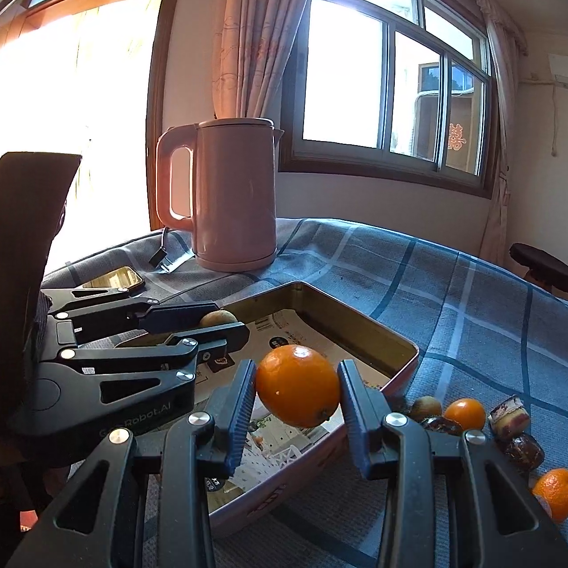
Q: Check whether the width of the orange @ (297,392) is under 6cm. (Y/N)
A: Y
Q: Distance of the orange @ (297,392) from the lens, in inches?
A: 4.0
